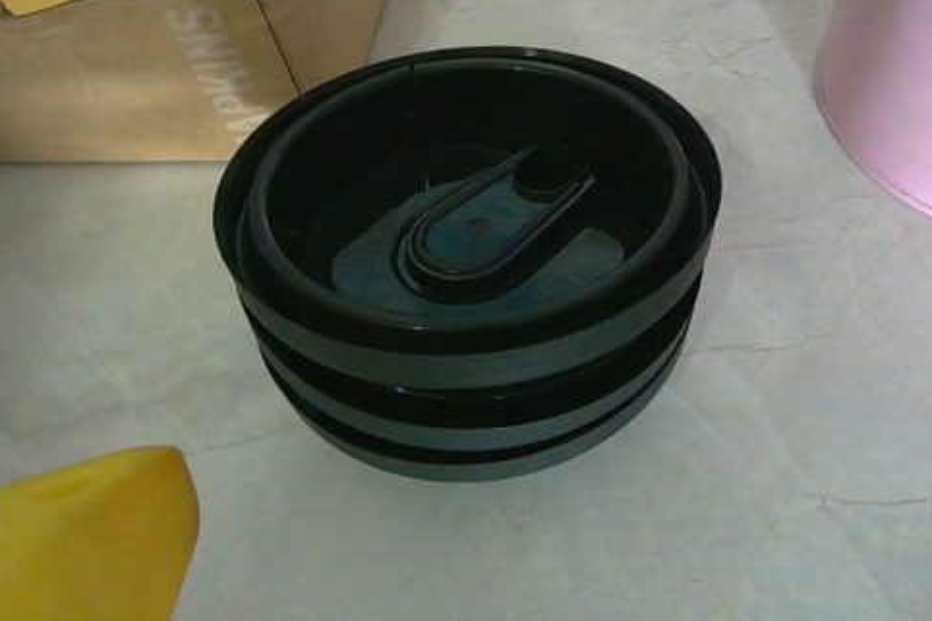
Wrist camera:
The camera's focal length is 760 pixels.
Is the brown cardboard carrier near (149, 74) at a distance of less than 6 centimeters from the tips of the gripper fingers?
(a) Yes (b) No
(b)
